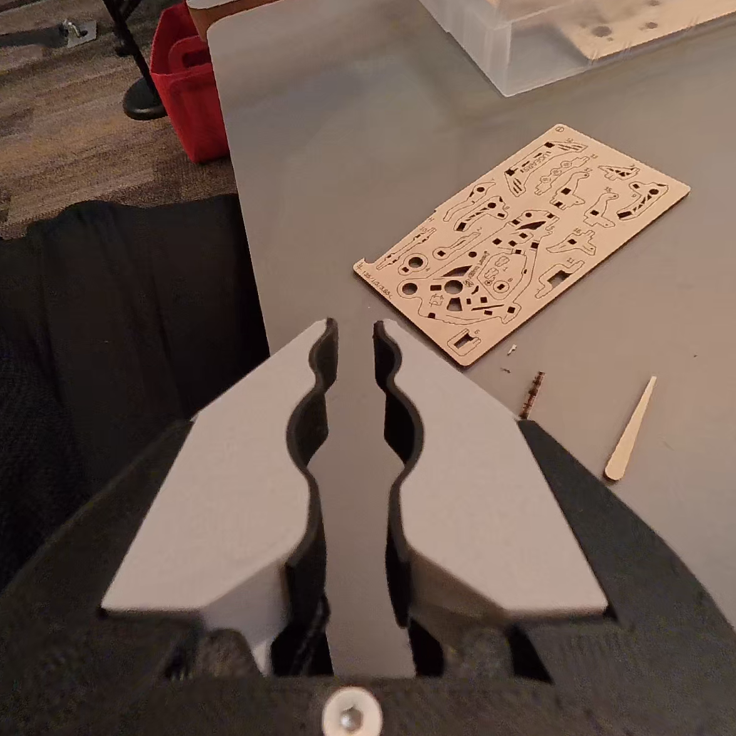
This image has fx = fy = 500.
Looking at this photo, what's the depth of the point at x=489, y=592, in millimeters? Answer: 65 mm
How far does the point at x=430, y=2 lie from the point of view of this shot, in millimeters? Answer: 371 mm
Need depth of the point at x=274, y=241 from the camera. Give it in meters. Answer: 0.308 m
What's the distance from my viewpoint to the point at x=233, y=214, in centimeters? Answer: 36.1 cm
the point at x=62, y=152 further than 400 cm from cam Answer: no
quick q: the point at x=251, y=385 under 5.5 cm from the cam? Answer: no
